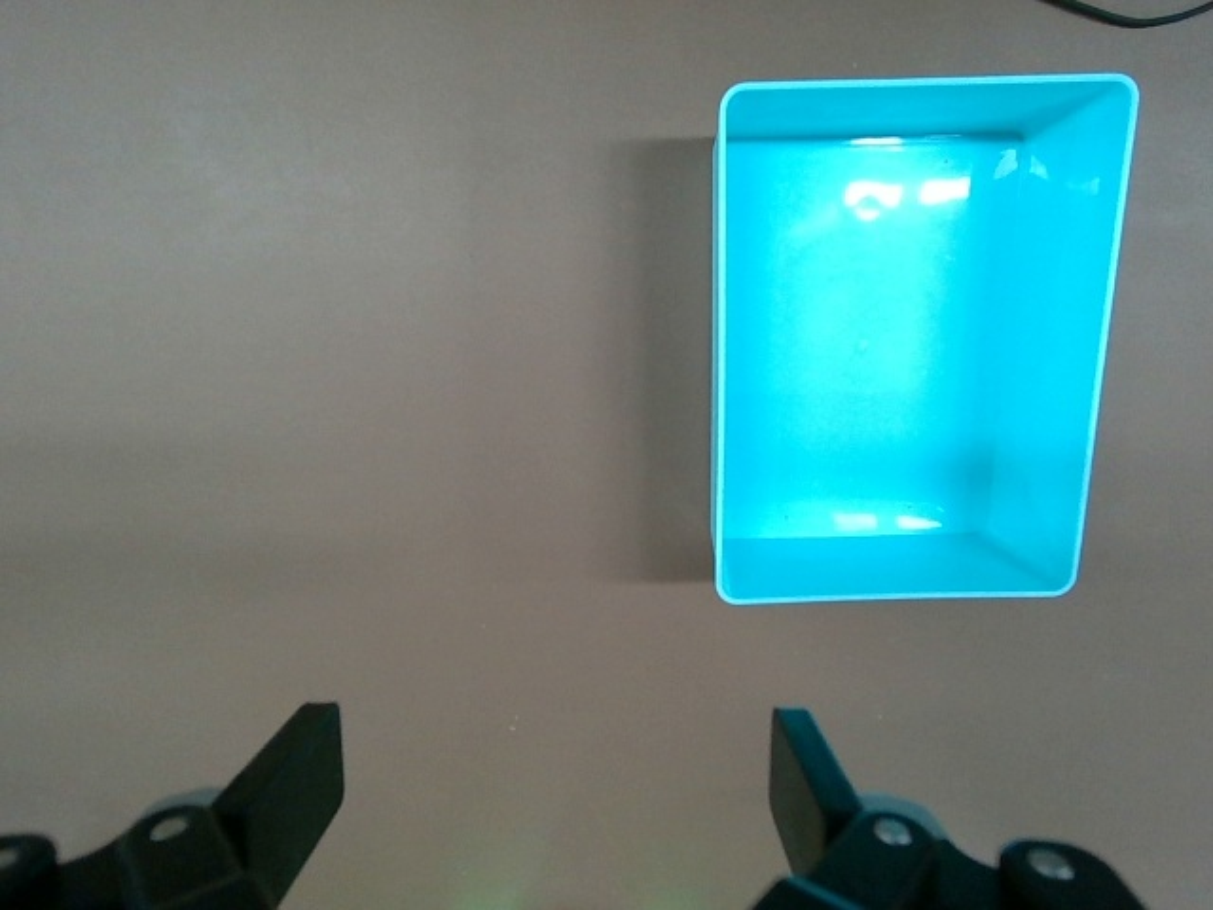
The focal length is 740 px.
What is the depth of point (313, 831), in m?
0.136
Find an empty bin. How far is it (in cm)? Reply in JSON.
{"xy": [906, 562], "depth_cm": 53.5}
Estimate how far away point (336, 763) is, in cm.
14.9
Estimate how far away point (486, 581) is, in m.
0.591
